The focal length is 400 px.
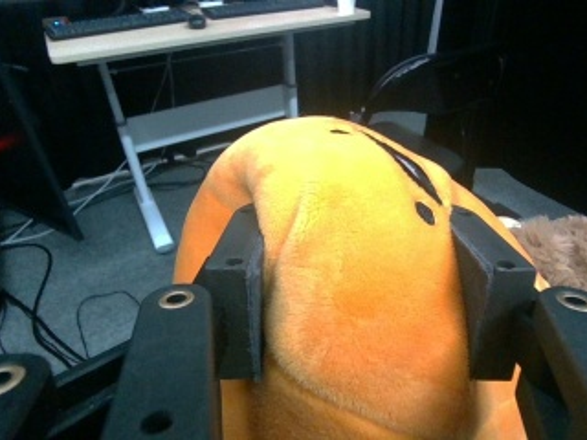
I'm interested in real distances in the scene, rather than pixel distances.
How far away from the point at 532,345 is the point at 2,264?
6.096 feet

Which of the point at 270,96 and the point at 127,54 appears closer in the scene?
the point at 127,54

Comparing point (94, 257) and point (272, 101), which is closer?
point (94, 257)

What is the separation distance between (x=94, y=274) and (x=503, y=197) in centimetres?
160.5

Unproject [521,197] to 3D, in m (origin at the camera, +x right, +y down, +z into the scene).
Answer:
(0.936, -0.094, 1.576)

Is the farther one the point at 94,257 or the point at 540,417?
the point at 94,257

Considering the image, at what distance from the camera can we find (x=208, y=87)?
1842mm

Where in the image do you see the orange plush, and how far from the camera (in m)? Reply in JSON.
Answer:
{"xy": [358, 275], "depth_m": 0.080}

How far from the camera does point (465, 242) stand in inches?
3.32

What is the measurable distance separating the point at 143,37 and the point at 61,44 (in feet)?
0.714

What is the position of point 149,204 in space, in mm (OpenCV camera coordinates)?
(-602, -65, 1707)

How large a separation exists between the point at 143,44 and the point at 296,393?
1.252m

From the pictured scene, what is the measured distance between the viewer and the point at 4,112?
120.6cm

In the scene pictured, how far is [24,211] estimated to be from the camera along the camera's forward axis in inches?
62.06

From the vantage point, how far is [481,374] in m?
0.079

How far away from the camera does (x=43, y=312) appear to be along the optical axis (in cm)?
133.5

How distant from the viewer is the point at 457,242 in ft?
0.286

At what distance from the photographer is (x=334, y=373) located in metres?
0.075
